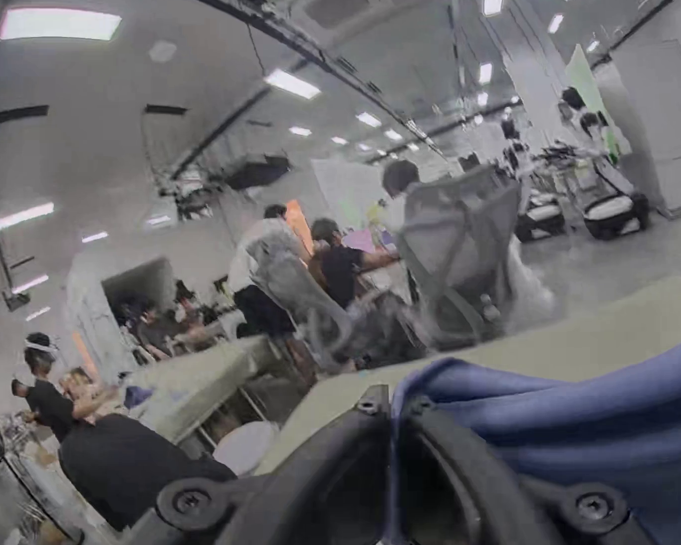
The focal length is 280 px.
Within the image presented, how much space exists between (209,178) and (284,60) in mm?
3486

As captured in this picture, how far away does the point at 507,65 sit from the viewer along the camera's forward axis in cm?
383.0

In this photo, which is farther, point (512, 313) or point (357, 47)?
point (357, 47)

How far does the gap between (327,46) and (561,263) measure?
6.00m

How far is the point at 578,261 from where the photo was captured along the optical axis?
187.9 centimetres

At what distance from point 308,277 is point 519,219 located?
2.88 meters

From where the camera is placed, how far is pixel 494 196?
0.79 meters

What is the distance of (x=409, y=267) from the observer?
94.1 cm

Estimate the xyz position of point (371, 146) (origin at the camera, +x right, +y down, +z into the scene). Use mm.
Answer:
(789, -3591, 7556)

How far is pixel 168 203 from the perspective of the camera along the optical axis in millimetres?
6114

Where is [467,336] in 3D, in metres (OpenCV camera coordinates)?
(0.495, 0.256, 1.024)

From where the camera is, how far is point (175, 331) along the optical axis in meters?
2.89

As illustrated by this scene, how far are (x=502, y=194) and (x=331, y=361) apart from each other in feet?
3.75

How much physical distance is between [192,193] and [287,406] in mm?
6081

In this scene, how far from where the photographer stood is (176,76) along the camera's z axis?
3765 millimetres

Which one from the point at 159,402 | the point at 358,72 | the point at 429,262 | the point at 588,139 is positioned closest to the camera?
the point at 429,262

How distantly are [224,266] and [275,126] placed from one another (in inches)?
152.27

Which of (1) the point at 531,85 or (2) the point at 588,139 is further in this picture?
(1) the point at 531,85

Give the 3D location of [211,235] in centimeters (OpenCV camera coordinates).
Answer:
(-331.4, -92.0, 684.2)

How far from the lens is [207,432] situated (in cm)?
135.7

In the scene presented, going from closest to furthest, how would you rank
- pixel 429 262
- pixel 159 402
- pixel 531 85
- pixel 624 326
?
pixel 624 326 < pixel 429 262 < pixel 159 402 < pixel 531 85

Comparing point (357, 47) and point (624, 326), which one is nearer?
point (624, 326)

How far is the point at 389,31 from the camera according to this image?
14.858ft
